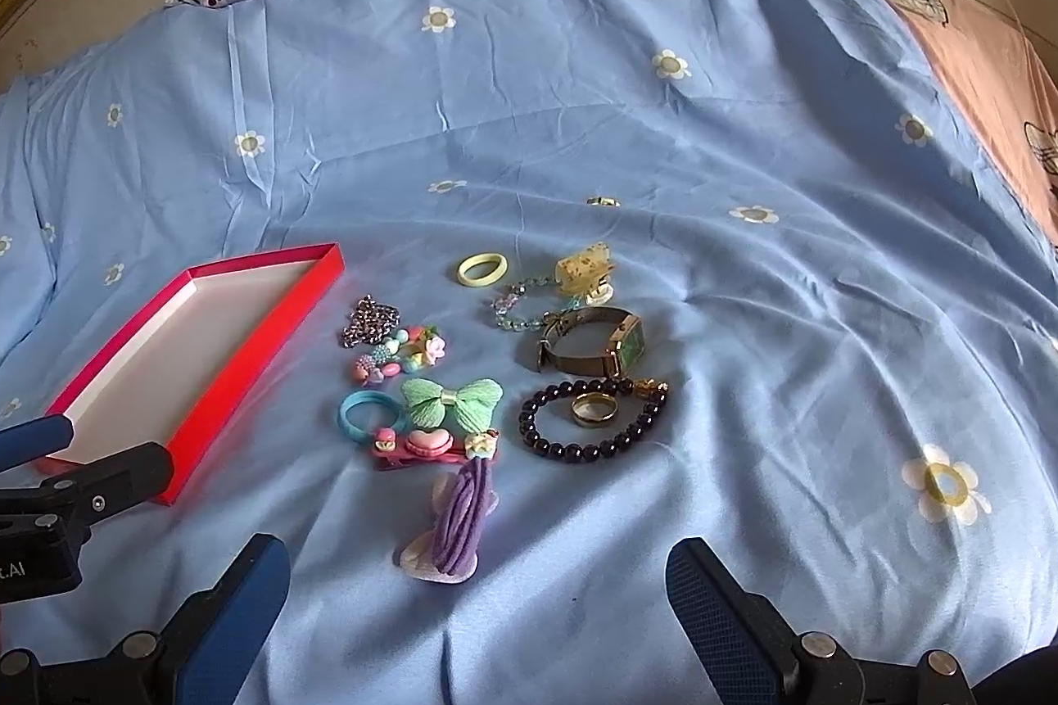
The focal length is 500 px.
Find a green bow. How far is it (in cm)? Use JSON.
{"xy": [475, 401], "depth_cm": 22.9}
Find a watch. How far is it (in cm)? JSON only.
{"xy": [626, 345], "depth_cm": 25.2}
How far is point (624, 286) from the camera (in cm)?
32.0
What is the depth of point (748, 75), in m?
0.48
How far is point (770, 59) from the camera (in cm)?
46.8
